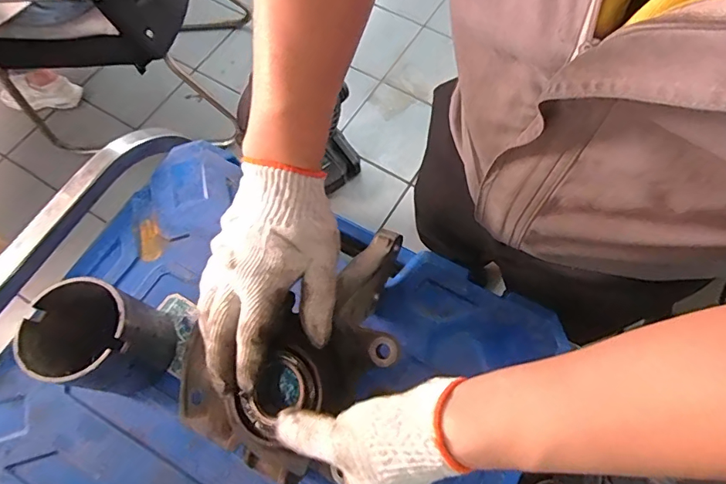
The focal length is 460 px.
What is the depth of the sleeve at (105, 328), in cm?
42.6
